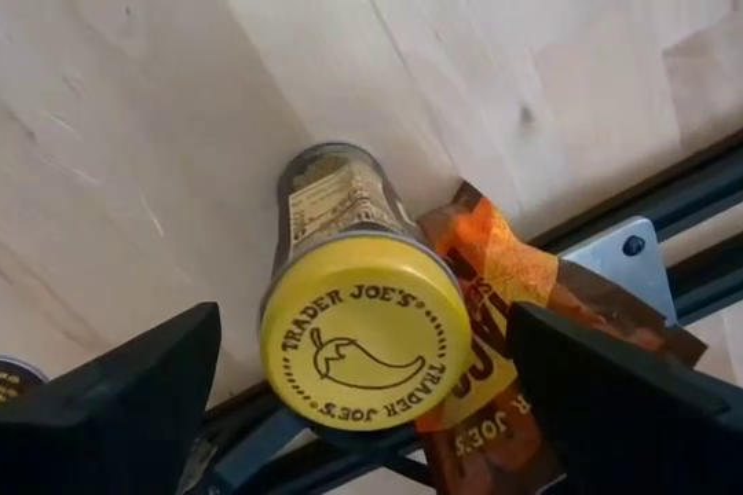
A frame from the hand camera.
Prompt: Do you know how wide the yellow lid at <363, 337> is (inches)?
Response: 1.9 inches.

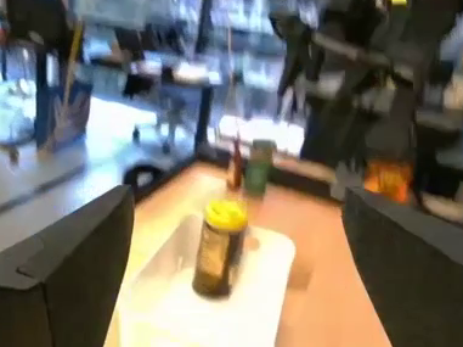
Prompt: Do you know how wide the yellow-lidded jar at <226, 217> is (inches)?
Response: 1.9 inches.

